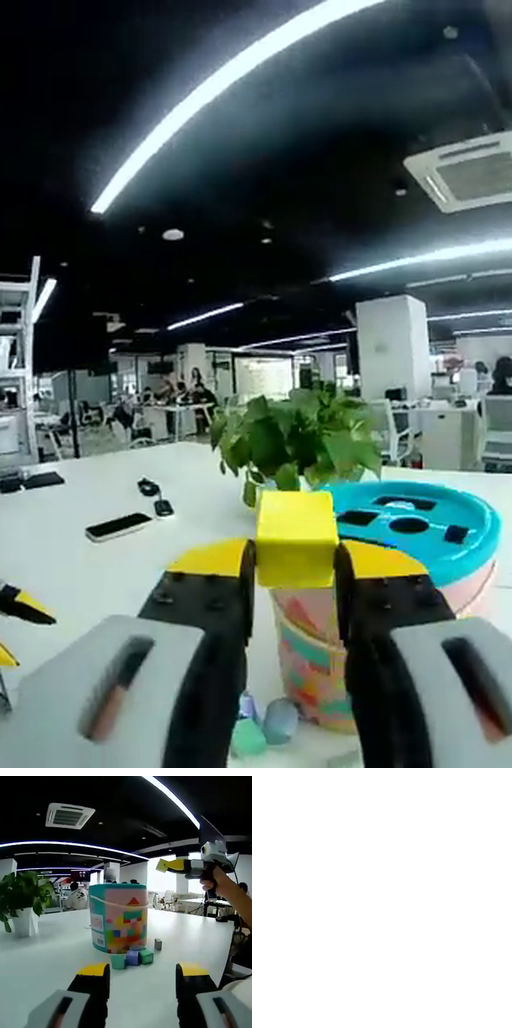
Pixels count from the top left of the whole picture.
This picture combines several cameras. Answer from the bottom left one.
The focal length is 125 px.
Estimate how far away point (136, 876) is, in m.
6.04
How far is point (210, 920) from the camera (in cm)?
74.4
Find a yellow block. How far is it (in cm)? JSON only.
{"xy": [163, 865], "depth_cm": 30.3}
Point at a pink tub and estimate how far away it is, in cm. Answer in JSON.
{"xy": [119, 918], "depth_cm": 33.5}
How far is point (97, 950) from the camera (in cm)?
36.4
